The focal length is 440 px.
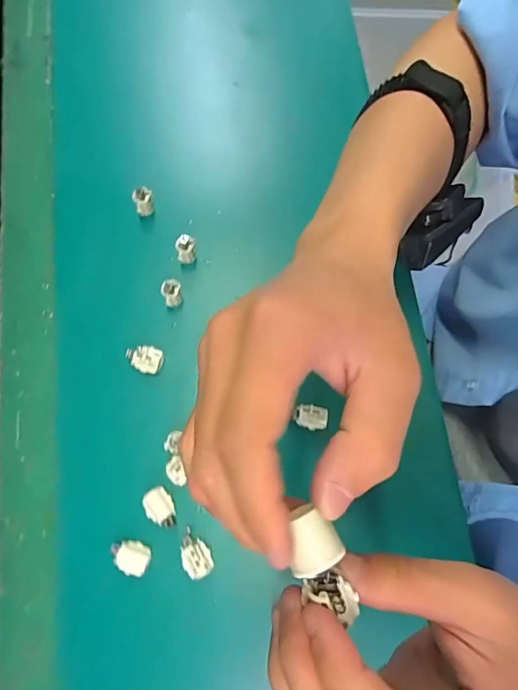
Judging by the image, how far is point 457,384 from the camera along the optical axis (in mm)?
376

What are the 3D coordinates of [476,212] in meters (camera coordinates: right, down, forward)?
(0.156, -0.094, 0.323)

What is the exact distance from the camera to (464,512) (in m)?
0.331

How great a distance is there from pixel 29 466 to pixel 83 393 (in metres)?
0.068

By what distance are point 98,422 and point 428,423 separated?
0.890 feet

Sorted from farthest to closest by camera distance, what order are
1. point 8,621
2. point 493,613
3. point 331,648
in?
point 8,621, point 493,613, point 331,648

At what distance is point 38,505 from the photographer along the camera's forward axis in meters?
0.334

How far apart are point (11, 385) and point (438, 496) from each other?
348mm

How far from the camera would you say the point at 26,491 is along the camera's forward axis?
335 millimetres

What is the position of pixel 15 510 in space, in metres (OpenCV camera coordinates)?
(-0.185, 0.126, 0.332)

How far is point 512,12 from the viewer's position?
0.854 feet

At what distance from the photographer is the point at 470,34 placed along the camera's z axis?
0.274 meters

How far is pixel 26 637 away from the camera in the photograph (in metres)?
0.312

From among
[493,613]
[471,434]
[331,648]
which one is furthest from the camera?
[471,434]

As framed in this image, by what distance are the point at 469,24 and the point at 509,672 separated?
331mm

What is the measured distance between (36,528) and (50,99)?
1.292ft

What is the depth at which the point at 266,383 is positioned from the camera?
0.139 m

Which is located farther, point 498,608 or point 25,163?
point 25,163

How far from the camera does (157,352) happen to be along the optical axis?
354 mm

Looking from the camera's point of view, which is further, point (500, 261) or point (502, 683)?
point (500, 261)

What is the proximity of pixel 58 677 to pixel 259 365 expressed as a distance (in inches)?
12.70

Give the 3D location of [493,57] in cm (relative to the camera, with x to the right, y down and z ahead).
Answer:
(14.1, -17.3, 27.3)

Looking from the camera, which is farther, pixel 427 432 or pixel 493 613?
pixel 427 432
